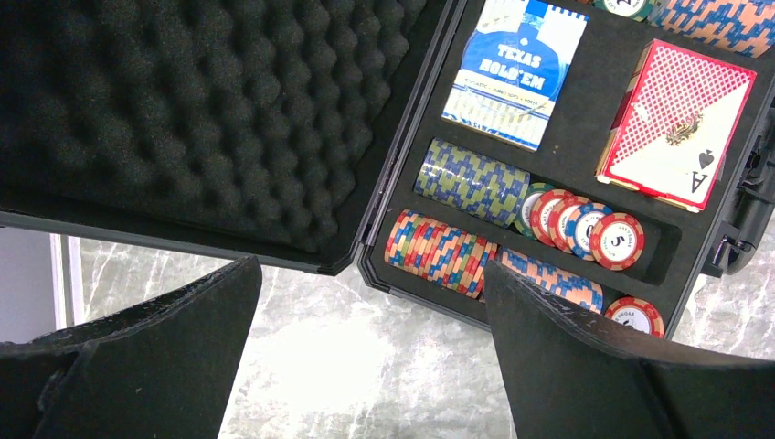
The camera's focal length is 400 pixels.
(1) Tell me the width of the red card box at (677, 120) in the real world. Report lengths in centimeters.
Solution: approx. 6.7 centimeters
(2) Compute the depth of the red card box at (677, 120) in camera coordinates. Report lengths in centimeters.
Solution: approx. 24.2 centimeters
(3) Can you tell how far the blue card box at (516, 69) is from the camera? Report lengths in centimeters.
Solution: approx. 25.0 centimeters
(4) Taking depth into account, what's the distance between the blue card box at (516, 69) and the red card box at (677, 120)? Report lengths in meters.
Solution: approx. 0.104 meters
